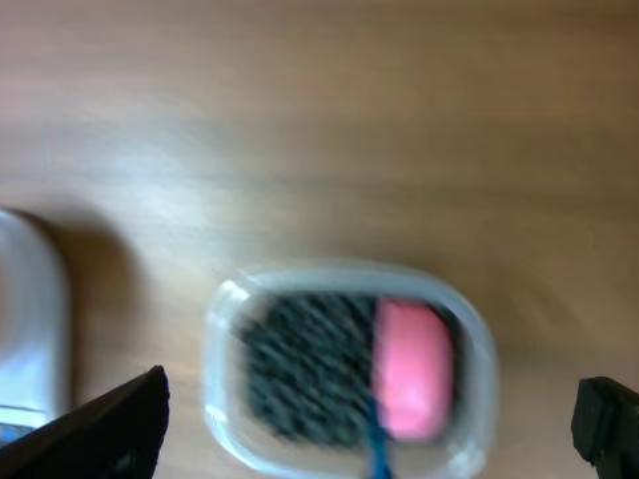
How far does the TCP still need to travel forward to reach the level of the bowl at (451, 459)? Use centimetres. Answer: 8.9
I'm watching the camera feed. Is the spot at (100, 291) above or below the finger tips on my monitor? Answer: above
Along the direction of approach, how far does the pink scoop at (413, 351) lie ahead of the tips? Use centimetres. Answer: 10.4
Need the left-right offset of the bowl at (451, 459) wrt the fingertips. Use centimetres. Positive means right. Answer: 3.9
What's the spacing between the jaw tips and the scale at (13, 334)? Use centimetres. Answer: 35.4
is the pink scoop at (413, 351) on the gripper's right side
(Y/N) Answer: Y
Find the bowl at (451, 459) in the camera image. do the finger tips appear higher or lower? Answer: higher
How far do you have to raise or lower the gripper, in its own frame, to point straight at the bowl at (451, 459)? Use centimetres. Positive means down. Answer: 13.3
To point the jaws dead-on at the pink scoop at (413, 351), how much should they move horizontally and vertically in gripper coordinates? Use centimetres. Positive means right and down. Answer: (1.7, 7.2)
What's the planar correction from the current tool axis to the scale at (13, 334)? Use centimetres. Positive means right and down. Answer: (-27.3, 12.7)
